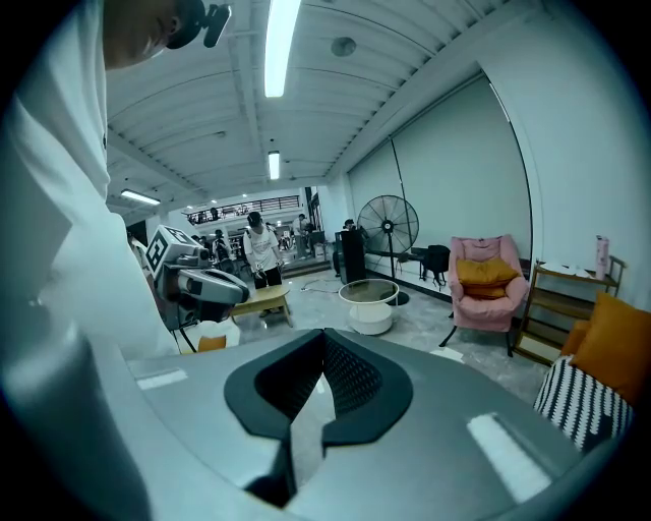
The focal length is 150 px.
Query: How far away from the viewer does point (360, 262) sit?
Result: 9.3 ft
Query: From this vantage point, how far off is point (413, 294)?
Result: 6.8 ft
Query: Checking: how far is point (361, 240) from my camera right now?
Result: 9.3 ft
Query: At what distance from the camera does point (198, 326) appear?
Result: 4.0 ft
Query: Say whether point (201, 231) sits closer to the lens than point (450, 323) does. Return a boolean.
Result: False
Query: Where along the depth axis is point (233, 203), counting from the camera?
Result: 16.2 ft
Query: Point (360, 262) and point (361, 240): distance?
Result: 1.3 ft
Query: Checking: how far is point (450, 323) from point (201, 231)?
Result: 23.4 ft
